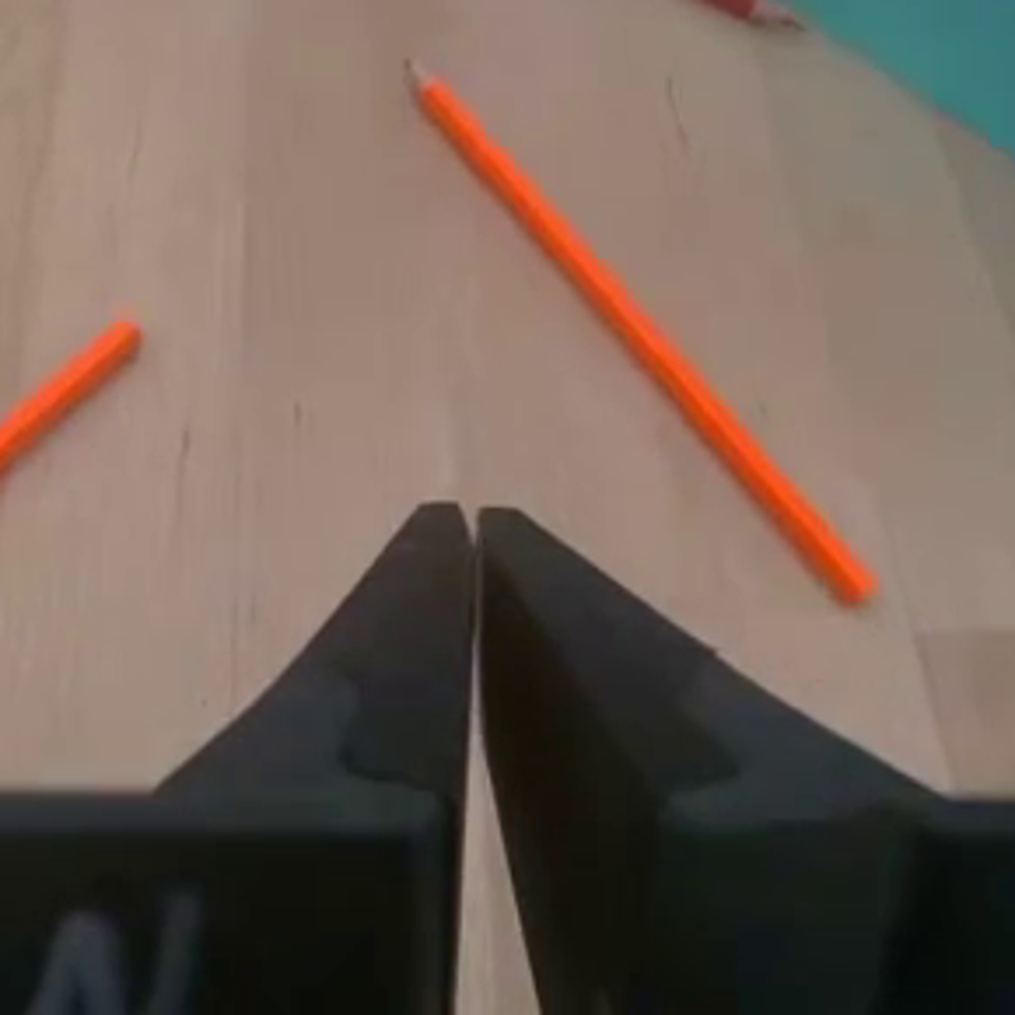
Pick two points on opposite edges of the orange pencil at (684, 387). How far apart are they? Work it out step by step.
Physical size ≈ 17.1 cm
Opposite edges: (411, 69), (867, 600)
Size in the image = sqrt((867 - 411)^2 + (600 - 69)^2) = 700 px
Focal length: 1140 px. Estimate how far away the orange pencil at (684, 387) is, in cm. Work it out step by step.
Distance from the camera = focal length * physical size / size in the image = 1140 * 17.1 / 700 = 27.8 cm
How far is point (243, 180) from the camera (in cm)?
28.0
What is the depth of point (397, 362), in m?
0.257
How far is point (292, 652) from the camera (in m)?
0.221
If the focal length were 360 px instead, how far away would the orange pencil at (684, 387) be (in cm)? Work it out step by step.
Distance from the camera = focal length * physical size / size in the image = 360 * 17.1 / 700 = 8.8 cm
